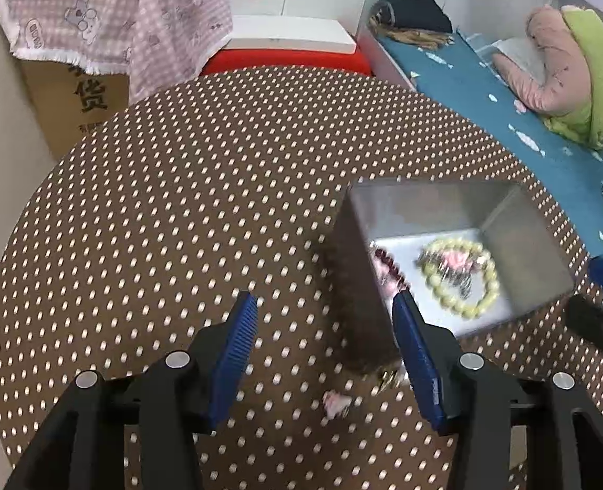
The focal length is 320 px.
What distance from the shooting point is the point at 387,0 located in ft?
3.456

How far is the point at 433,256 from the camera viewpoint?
227mm

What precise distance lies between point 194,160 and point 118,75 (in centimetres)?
67.5

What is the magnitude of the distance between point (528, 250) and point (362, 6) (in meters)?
1.538

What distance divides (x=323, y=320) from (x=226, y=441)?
9.7cm

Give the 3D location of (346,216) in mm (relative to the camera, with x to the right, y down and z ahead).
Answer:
(25, -16, 180)

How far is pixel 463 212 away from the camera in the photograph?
0.223 metres

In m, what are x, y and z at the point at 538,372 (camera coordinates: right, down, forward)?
(0.181, 0.106, 0.190)

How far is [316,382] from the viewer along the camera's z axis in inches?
7.10

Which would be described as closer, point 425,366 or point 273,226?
point 425,366

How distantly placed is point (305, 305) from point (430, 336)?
121 mm

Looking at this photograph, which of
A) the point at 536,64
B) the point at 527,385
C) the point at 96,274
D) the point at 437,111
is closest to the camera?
the point at 527,385

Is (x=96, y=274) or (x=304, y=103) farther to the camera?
(x=304, y=103)

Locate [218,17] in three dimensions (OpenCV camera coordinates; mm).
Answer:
(-332, -836, 968)

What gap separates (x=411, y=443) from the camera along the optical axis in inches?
6.42

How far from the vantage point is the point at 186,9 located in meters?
0.697

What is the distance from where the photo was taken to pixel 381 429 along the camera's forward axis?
0.168m

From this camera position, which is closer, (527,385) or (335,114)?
(527,385)

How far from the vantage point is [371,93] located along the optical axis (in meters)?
0.349

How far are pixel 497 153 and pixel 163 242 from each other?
36.7cm

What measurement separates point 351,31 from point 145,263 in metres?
1.597

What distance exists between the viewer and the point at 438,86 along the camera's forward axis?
0.964 m

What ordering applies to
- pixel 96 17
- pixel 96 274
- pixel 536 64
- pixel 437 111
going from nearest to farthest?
pixel 96 274 < pixel 437 111 < pixel 96 17 < pixel 536 64
